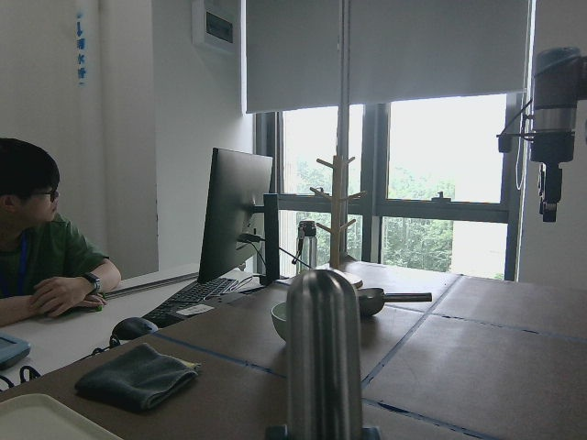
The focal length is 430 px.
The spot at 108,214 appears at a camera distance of two hundred fifty-eight centimetres.
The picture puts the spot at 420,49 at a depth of two hundred forty centimetres.
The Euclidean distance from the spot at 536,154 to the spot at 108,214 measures two hundred thirty-seven centimetres.
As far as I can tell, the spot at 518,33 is two hundred sixteen centimetres from the camera.
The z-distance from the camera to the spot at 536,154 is eighty centimetres.
